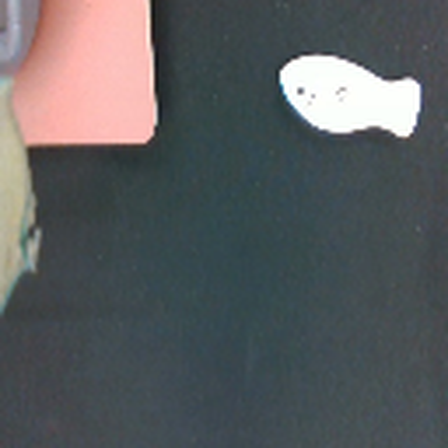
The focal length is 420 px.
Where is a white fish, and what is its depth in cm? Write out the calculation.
Pixel: (351, 96)
Opposite edges: (284, 92), (416, 98)
Size in pixels = sqrt((416 - 284)^2 + (98 - 92)^2) = 132 px
Actual size ≈ 9.1 cm
Distance from the camera = focal length * actual size / size in pixels = 420 * 9.1 / 132 = 29.0 cm
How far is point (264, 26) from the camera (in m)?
0.277
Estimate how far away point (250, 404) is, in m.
0.372
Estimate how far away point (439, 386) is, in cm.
37.1
